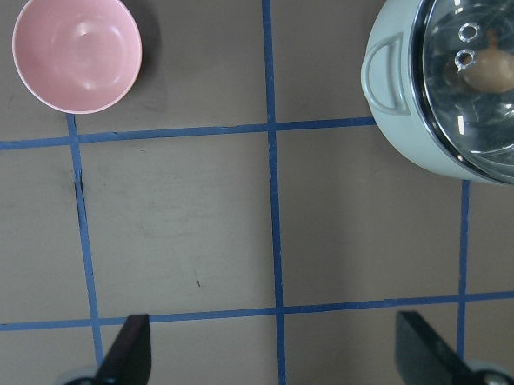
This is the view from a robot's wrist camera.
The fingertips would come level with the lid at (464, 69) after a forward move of 290 mm.
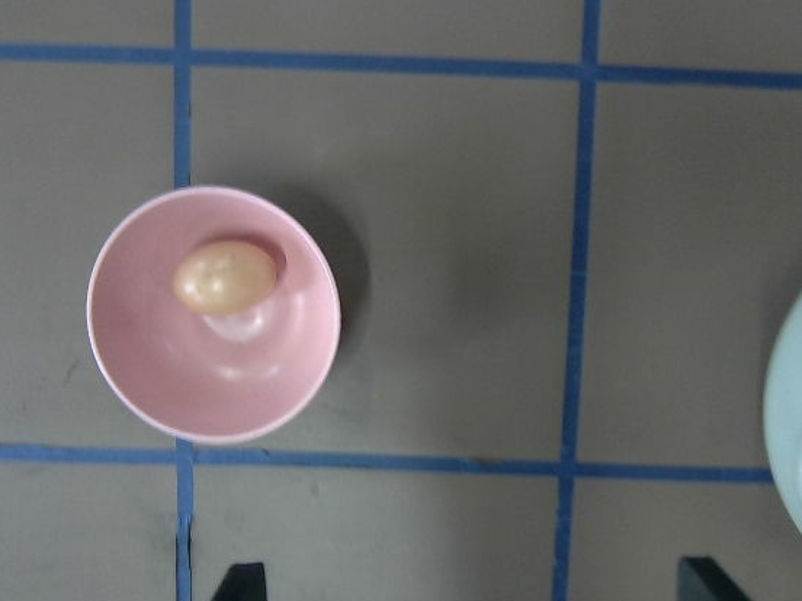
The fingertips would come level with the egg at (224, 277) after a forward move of 226 mm.
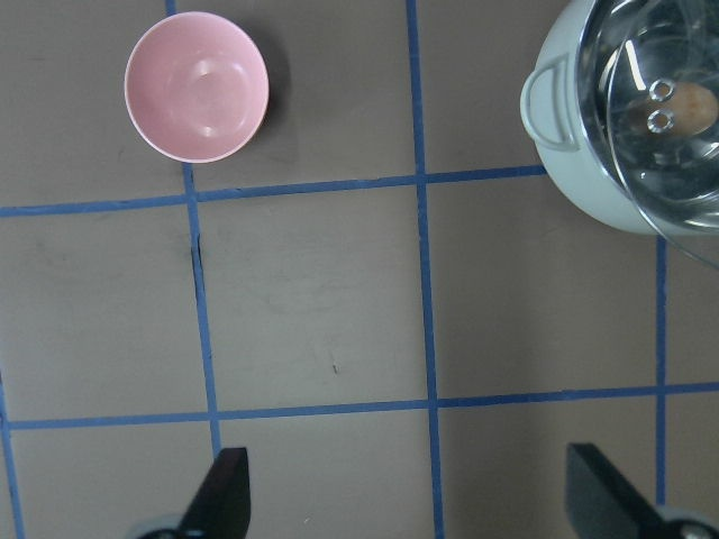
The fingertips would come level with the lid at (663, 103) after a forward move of 313 mm.
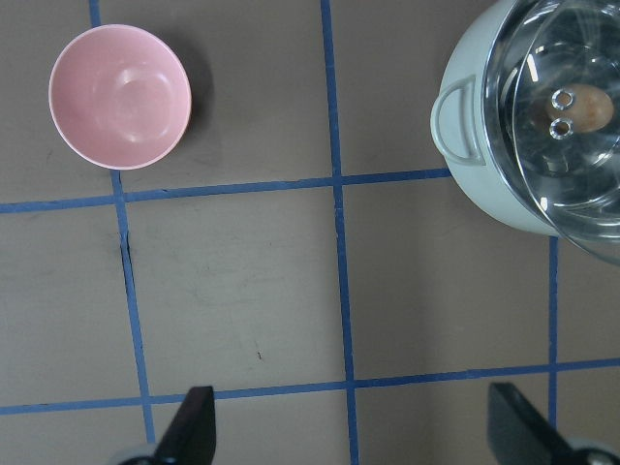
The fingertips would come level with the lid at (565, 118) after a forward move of 285 mm.
